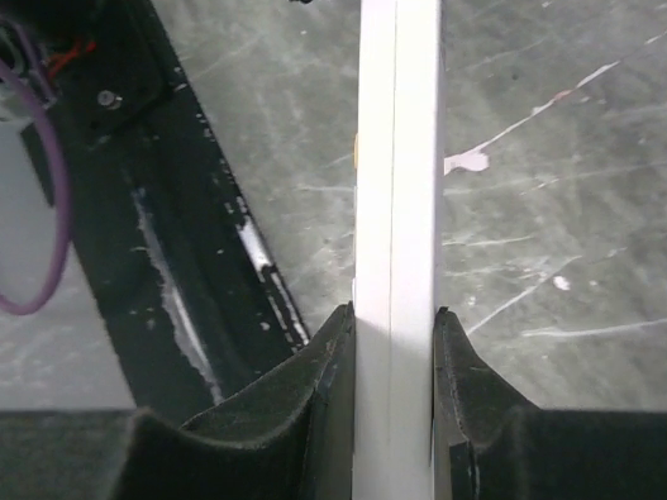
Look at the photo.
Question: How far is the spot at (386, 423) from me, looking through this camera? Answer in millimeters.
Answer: Depth: 128 millimeters.

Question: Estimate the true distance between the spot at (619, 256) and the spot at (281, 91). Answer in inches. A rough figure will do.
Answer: Approximately 9 inches.

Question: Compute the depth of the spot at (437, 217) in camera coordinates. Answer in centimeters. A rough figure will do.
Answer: Looks like 13 centimeters.

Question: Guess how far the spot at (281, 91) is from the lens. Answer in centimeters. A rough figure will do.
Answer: About 34 centimeters.

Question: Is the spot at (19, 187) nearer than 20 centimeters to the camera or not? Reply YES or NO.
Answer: NO.

